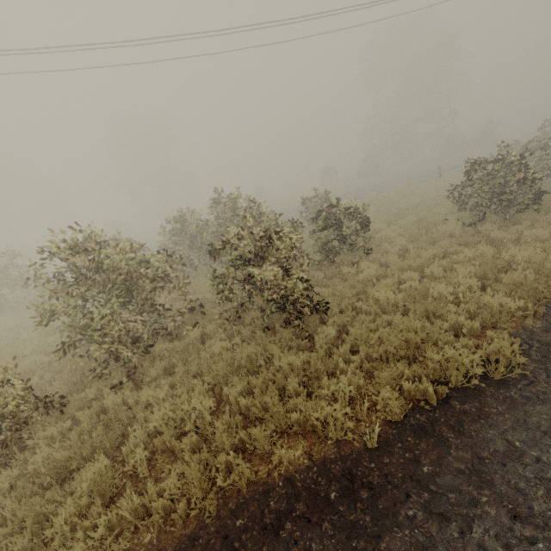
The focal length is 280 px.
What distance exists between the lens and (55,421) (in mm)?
5555

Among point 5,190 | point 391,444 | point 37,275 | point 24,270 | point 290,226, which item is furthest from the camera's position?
point 5,190

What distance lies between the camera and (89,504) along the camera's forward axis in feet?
12.5

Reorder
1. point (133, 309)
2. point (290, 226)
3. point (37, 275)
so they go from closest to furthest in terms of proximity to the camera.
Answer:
point (37, 275) → point (133, 309) → point (290, 226)

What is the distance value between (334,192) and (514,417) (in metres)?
31.3

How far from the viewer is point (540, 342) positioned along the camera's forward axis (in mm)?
5043

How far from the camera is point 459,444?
376 centimetres

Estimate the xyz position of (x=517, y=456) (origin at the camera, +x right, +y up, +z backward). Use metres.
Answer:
(3.06, -2.29, -3.48)

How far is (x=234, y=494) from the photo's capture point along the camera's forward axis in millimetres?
3826

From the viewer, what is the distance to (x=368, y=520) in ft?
10.6

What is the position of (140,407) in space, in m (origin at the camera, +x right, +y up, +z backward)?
(-2.73, -2.68, -5.58)

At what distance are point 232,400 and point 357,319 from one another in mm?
3455

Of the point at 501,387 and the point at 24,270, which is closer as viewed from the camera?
the point at 501,387

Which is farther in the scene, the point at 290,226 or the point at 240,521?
the point at 290,226

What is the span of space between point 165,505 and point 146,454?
84 centimetres

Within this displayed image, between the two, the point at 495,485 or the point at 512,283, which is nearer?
the point at 495,485

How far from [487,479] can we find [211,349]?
551 cm

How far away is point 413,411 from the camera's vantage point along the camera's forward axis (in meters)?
4.36

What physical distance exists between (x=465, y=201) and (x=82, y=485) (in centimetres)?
1364

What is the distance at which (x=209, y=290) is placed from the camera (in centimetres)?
673

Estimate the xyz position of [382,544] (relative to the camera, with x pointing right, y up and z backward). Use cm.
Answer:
(117, -294, -301)
